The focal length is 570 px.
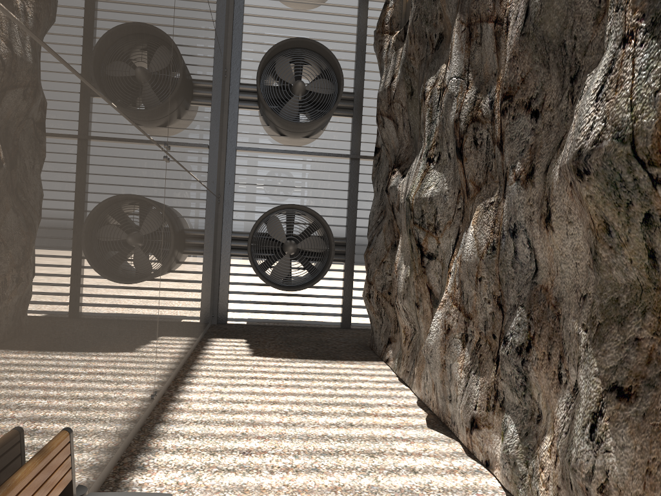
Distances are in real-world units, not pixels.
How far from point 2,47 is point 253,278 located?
9.87 metres

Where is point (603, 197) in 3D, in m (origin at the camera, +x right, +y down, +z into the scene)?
(1.41, -0.26, 2.96)

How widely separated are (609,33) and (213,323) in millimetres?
9614

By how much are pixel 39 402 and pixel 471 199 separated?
13.1ft

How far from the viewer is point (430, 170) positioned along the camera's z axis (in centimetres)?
643

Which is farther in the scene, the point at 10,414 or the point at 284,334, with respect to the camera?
the point at 284,334

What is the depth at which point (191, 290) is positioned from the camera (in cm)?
792

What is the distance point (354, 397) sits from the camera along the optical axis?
6.55 m

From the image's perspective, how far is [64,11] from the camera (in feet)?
8.87

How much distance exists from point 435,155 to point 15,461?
16.6 feet

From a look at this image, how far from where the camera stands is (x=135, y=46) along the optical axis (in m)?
4.08

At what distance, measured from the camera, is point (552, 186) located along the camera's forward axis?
3.72 m

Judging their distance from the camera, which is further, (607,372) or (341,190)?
(341,190)

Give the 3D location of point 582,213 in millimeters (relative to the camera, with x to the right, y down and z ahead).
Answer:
(1459, -200, 3313)

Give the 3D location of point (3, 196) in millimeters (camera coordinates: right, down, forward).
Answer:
(-1249, -196, 2188)

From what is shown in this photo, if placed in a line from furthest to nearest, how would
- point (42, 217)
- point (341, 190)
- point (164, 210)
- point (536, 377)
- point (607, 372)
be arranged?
point (341, 190), point (164, 210), point (536, 377), point (607, 372), point (42, 217)

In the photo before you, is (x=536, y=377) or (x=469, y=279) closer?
(x=536, y=377)

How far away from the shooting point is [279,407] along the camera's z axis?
5.98 metres

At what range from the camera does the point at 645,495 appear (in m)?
2.66

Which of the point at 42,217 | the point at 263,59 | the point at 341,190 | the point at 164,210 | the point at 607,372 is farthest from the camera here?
the point at 341,190

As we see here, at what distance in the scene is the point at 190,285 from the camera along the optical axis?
782 cm

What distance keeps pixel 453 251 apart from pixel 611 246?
282cm

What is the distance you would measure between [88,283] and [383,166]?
722cm
